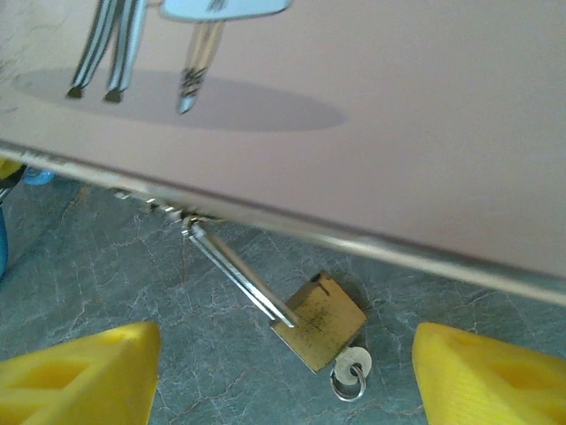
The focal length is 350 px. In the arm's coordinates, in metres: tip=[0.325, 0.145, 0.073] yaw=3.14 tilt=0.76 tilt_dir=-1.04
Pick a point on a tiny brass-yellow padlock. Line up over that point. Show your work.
Tiny brass-yellow padlock: pixel (320, 319)
Spot straight below the gripper: (337, 320)
Error right in the picture ~ -0.006 m
Error up in the picture ~ 0.000 m
Picture right, in the arm's axes = (cos(yaw), sin(yaw)) = (cos(3.14), sin(3.14)) = (-1.000, 0.002)
Picture up, in the arm's axes = (-sin(yaw), cos(yaw)) = (-0.002, -1.000)
Move = error right * picture right + error up * picture up = -0.006 * (-1.000, 0.002) + 0.000 * (-0.002, -1.000) = (0.006, 0.000) m
Target = tip + move = (0.325, 0.145) + (0.006, 0.000) = (0.331, 0.145) m
Distance to move = sqrt(0.006**2 + 0.000**2) = 0.006 m
Lined up already (within 0.02 m)? 0.006 < 0.02, so yes
